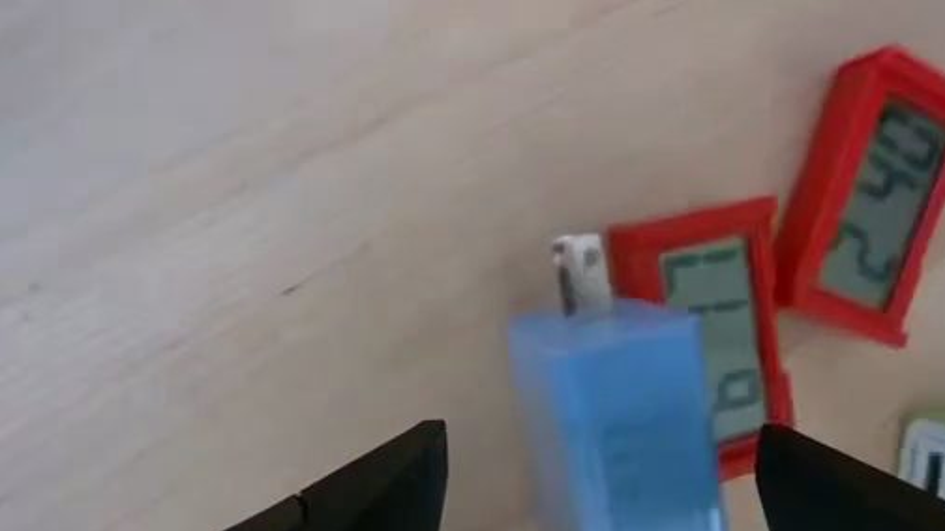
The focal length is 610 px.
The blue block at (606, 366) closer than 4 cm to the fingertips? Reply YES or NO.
YES
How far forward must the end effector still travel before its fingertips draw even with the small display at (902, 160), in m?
0.056
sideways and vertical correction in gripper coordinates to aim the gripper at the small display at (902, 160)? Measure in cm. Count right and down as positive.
[7.6, -4.7]
